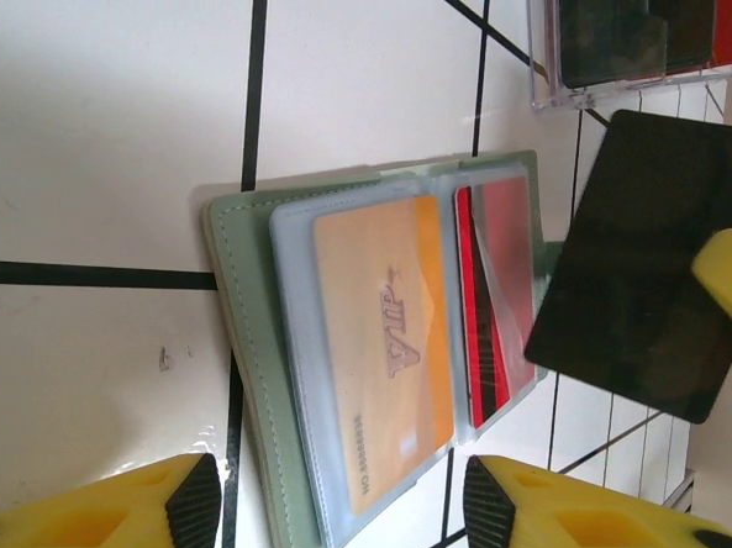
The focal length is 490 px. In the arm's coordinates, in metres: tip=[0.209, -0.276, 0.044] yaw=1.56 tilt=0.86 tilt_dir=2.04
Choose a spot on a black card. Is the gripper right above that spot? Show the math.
Black card: at (633, 259)
Spot straight below the gripper: (234, 428)
Gap right in the picture ≈ 0.107 m
Gap up in the picture ≈ 0.040 m
Picture right, in the arm's axes = (cos(yaw), sin(yaw)) = (cos(1.56), sin(1.56)) = (0.011, 1.000)
Picture up, in the arm's axes = (-sin(yaw), cos(yaw)) = (-1.000, 0.011)
Move = gap right × picture right + gap up × picture up = 0.107 × (0.011, 1.000) + 0.040 × (-1.000, 0.011) = (-0.039, 0.107) m
Goal = tip + move = (0.209, -0.276) + (-0.039, 0.107) = (0.170, -0.169) m
Length of the move = √((-0.039)² + 0.107²) = 0.114 m
Lined up (within 0.02 m)? 0.114 ≥ 0.02, so no
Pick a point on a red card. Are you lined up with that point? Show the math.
Red card: at (504, 296)
Spot straight below the gripper: (234, 428)
Gap right in the picture ≈ 0.115 m
Gap up in the picture ≈ 0.024 m
Picture right, in the arm's axes = (cos(yaw), sin(yaw)) = (cos(1.56), sin(1.56)) = (0.011, 1.000)
Picture up, in the arm's axes = (-sin(yaw), cos(yaw)) = (-1.000, 0.011)
Move = gap right × picture right + gap up × picture up = 0.115 × (0.011, 1.000) + 0.024 × (-1.000, 0.011) = (-0.023, 0.115) m
Goal = tip + move = (0.209, -0.276) + (-0.023, 0.115) = (0.186, -0.161) m
Length of the move = √((-0.023)² + 0.115²) = 0.117 m
Lined up (within 0.02 m)? 0.117 ≥ 0.02, so no
